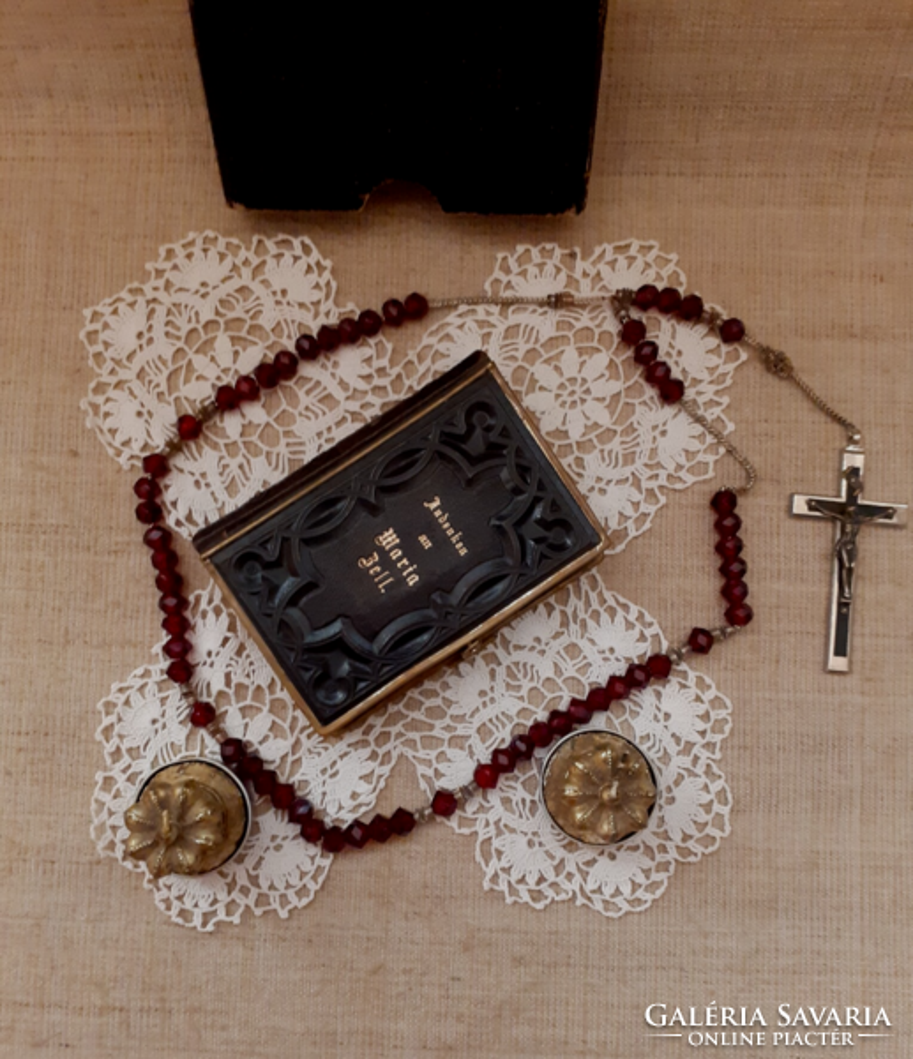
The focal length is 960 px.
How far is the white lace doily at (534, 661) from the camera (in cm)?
31.1
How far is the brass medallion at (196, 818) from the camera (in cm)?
28.5
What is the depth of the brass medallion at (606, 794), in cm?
28.6
